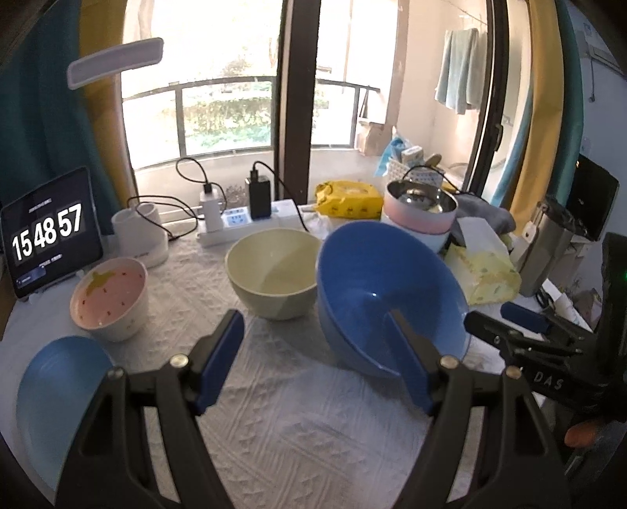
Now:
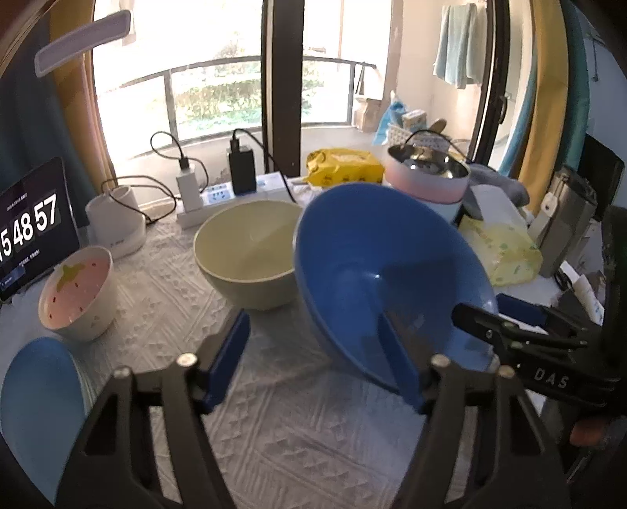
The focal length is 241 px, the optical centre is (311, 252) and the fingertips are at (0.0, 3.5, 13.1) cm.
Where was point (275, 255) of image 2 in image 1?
[295, 275]
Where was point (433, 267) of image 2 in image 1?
[420, 288]
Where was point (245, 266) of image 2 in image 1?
[270, 282]
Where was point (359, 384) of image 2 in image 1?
[359, 380]
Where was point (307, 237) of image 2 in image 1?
[325, 264]
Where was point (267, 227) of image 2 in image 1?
[284, 250]
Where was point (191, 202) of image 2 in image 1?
[213, 223]
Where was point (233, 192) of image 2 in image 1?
[250, 217]
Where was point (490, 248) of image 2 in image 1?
[471, 272]
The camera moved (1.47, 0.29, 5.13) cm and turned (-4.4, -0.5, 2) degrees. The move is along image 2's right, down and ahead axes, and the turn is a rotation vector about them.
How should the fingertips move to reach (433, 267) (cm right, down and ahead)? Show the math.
Same point in image 1: (420, 288)
Lens distortion: too large to triangulate
Estimated depth ~ 19.7 cm
Right of the camera ~ 10.9 cm
Down from the camera ~ 1.3 cm
Offset = (right, down, depth) - fingertips = (10.9, 1.3, 19.7) - (0.0, 3.5, 13.1) = (10.9, -2.2, 6.6) cm
Between the fingers? no
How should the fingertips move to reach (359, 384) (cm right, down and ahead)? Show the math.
Same point in image 1: (359, 380)
Lens distortion: large, but it has little effect on this depth
Without the rotation = (359, 380) rotated by (4.4, 0.5, -2) degrees = (363, 356)
Parallax in y = 356 - 384 = -28 px
Pixels from centre = 356 - 252 = 104 px
Depth = (focal length * move down - pixels from centre * move ahead) / parallax = (241 * 0.29 - 104 * 5.13) / (-28) = (69.89 - 533.52) / (-28) = -463.63 / (-28) = 16.6 cm
Right of the camera ~ 3.8 cm
Down from the camera ~ 10.4 cm
Offset = (right, down, depth) - fingertips = (3.8, 10.4, 16.6) - (0.0, 3.5, 13.1) = (3.8, 6.9, 3.5) cm
Between the fingers? no
